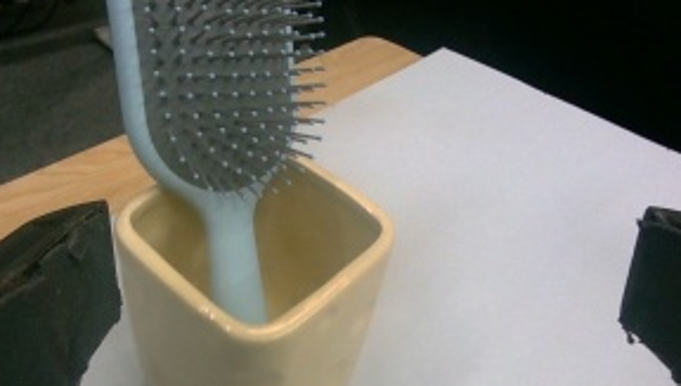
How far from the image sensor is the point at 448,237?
358 millimetres

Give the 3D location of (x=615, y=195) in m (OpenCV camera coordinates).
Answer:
(0.226, 0.002, 0.429)

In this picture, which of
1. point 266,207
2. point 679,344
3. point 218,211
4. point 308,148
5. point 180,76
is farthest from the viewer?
point 308,148

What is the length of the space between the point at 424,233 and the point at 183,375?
0.209 m

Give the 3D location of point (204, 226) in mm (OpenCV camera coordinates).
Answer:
(-54, 13, 202)

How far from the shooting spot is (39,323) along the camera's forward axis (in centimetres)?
6.8

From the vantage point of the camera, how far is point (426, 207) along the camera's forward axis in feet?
1.244

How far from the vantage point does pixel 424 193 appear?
391 mm

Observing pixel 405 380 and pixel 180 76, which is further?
pixel 405 380

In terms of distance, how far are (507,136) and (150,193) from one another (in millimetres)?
360

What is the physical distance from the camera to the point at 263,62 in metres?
0.194

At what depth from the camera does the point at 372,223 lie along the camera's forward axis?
0.662 ft

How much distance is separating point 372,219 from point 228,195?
0.187ft

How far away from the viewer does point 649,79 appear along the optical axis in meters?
0.855

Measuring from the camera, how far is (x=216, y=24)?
17.8cm

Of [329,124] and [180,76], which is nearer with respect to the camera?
[180,76]

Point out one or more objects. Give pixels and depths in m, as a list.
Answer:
- square cream cup (263, 382): 0.166 m
- pale blue hairbrush (216, 62): 0.181 m

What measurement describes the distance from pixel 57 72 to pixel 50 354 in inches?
68.99
